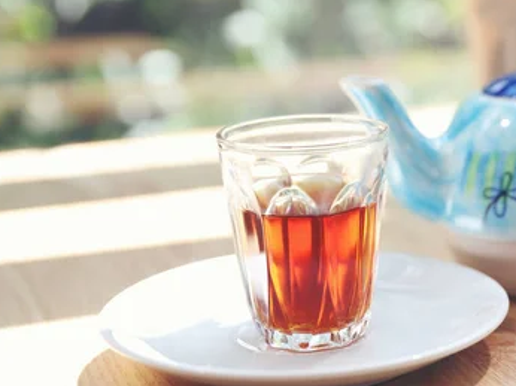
Q1. How much length does the glass cup of tea have? Give it in mm. Answer in JSON.
A1. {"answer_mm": 96}

Q2. Would you mind estimating how wide the glass cup of tea is? Give it in mm. Answer in JSON.
A2. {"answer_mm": 58}

Q3. The glass cup of tea — depth? Give it in mm. Answer in JSON.
A3. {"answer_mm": 632}

